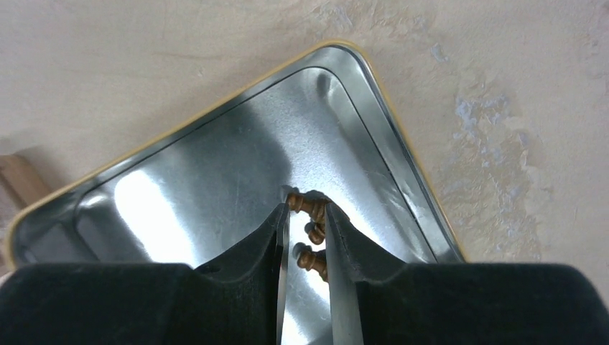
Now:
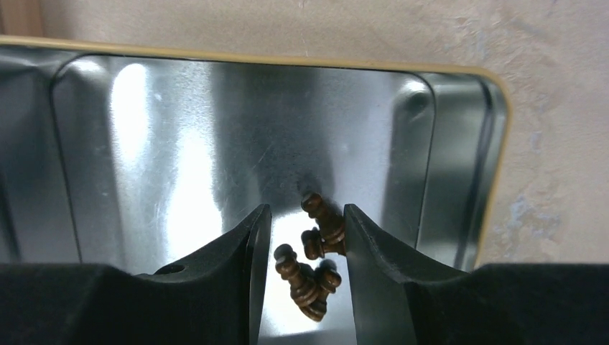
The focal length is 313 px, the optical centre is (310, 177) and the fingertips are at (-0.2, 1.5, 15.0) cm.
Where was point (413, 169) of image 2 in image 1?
[353, 130]
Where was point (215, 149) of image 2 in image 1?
[202, 205]
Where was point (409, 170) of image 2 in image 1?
[351, 133]
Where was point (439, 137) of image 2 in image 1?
[354, 96]
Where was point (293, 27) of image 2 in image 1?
[204, 92]
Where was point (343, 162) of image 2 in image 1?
[298, 158]
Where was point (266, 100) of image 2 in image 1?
[216, 151]
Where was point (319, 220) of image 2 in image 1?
[306, 211]
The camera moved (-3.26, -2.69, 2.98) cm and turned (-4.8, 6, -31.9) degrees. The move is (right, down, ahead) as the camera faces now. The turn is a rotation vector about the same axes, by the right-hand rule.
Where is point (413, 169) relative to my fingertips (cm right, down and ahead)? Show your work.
Same point in image 1: (353, 130)
Lens distortion: small
With the camera's turn undone = (353, 130) rotated by (4.8, -6, 31.9) degrees = (347, 126)
Parallax in x = 347 - 413 = -66 px
Pixels from centre = 347 - 310 = 37 px
Depth = (focal length * move right - pixels from centre * move ahead) / parallax = (313 * (-3.26) - 37 * 2.98) / (-66) = (-1020.38 - 110.26) / (-66) = -1130.64 / (-66) = 17.1 cm
Right of the camera = (x - centre x) * depth / focal length = (413 - 310) * 17.1 / 313 = 5.6 cm
Down from the camera = (y - centre y) * depth / focal length = (169 - 177) * 17.1 / 313 = -0.4 cm
From the fingertips = (right, down, depth) - fingertips = (5.6, -0.4, 17.1) - (-0.2, 1.5, 15.0) = (5.8, -1.9, 2.1) cm
Would the fingertips close on that exact spot? no
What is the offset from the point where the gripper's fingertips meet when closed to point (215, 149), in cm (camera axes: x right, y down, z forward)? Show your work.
Same point in image 1: (202, 205)
Lens distortion: small
With the camera's turn undone = (202, 205) rotated by (4.8, -6, 31.9) degrees = (174, 107)
Parallax in y = 107 - 149 = -42 px
Pixels from centre = 107 - 177 = -70 px
Depth = (focal length * move down - pixels from centre * move ahead) / parallax = (313 * (-2.69) - (-70) * 2.98) / (-42) = (-841.97 - (-208.6)) / (-42) = -633.37 / (-42) = 15.1 cm
Right of the camera = (x - centre x) * depth / focal length = (215 - 310) * 15.1 / 313 = -4.6 cm
Down from the camera = (y - centre y) * depth / focal length = (149 - 177) * 15.1 / 313 = -1.4 cm
From the fingertips = (right, down, depth) - fingertips = (-4.6, -1.4, 15.1) - (-0.2, 1.5, 15.0) = (-4.4, -2.9, 0.1) cm
Would the fingertips close on that exact spot? no
